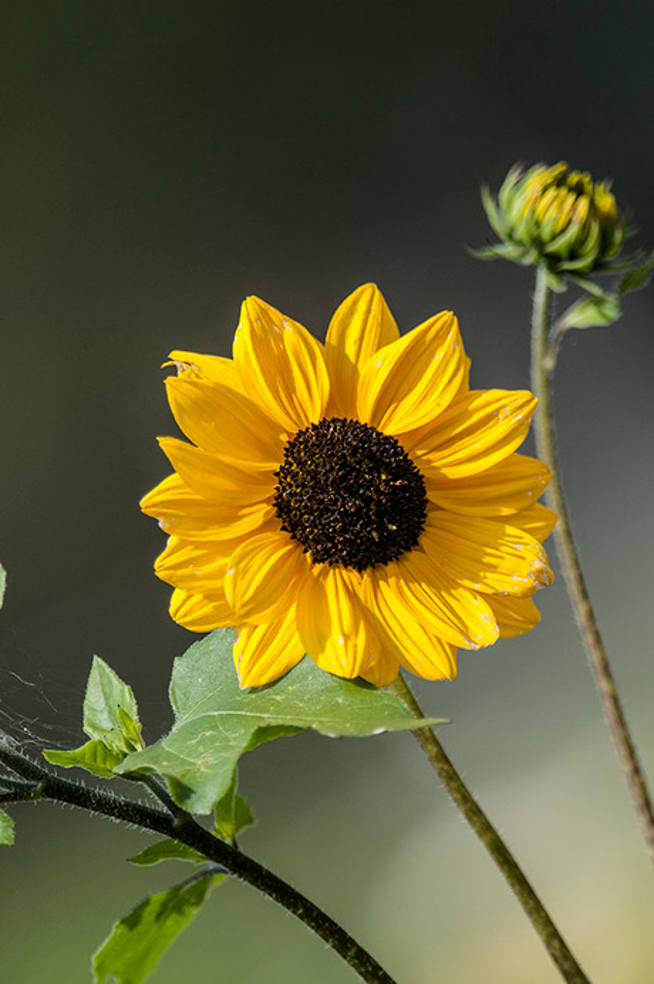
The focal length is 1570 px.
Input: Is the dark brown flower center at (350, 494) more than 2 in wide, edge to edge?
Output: nope
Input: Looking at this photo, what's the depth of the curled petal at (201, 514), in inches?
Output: 11.3
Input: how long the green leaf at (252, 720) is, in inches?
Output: 2.2
